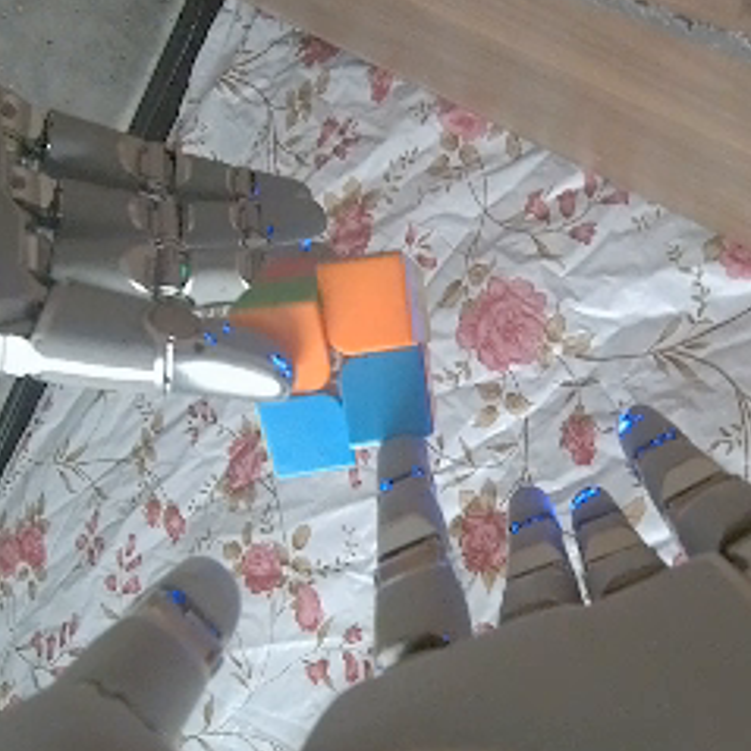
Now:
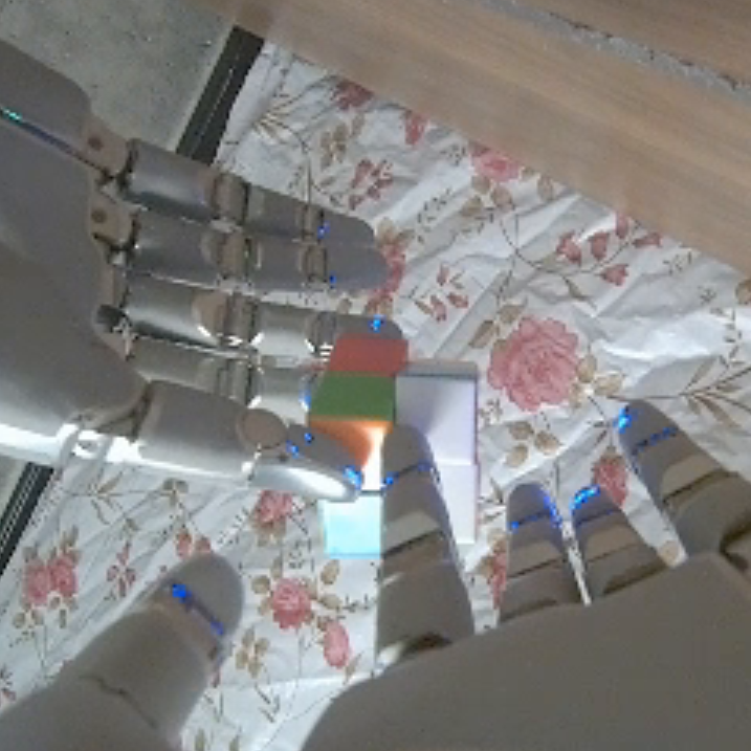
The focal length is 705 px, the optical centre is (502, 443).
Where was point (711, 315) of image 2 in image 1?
[678, 273]
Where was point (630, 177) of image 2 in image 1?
[596, 131]
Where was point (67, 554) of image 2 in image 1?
[35, 524]
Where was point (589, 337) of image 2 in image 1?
[557, 297]
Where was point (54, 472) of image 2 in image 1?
[20, 442]
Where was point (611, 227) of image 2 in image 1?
[579, 185]
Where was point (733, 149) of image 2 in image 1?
[693, 95]
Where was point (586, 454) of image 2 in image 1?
[555, 413]
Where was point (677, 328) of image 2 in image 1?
[644, 286]
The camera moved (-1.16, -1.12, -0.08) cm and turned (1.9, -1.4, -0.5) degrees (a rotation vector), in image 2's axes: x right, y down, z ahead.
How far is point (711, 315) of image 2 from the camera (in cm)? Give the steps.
In image 1: (678, 273)
Lens distortion: small, but non-square pixels can throw off triangulation
Estimated depth ≈ 57.1 cm
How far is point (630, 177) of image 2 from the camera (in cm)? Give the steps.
In image 1: (596, 131)
Lens distortion: small, but non-square pixels can throw off triangulation
Estimated depth ≈ 50.6 cm
